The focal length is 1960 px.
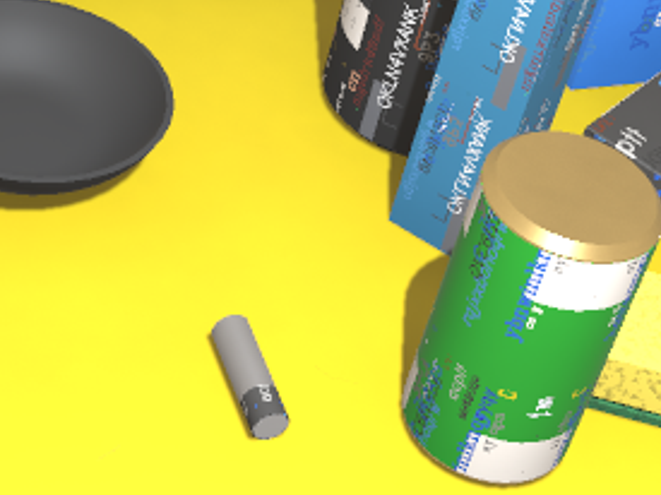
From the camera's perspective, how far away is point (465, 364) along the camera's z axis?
692 millimetres

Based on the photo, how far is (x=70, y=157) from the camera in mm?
802

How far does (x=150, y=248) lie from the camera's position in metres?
0.78

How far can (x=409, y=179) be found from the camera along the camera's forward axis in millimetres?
804

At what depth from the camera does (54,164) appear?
797 millimetres

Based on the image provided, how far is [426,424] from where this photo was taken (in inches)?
28.36

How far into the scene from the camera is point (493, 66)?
0.75 m

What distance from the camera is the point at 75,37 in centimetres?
83.4

